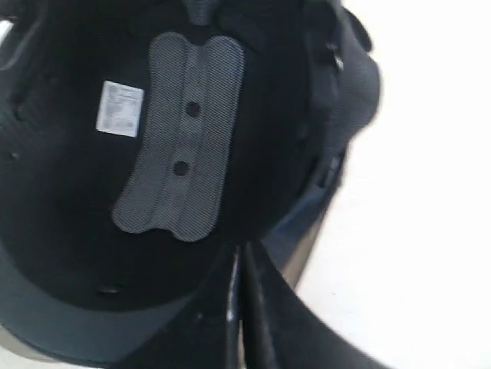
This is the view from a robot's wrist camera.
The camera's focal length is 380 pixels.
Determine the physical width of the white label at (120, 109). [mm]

~32mm

